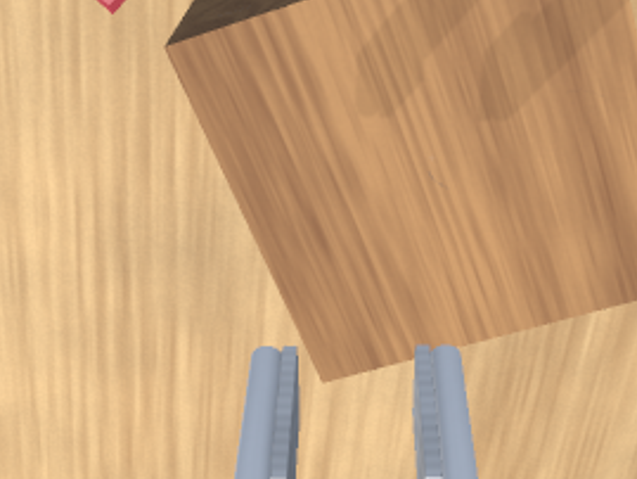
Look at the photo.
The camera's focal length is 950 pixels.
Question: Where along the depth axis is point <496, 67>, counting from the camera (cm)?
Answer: around 12 centimetres

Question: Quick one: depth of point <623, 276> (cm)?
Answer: around 14 centimetres

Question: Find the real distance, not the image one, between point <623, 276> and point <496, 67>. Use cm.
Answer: around 4 centimetres

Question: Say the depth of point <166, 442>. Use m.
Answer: around 0.24 metres

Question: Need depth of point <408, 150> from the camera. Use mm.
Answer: around 131 millimetres

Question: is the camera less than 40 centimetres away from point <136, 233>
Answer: yes

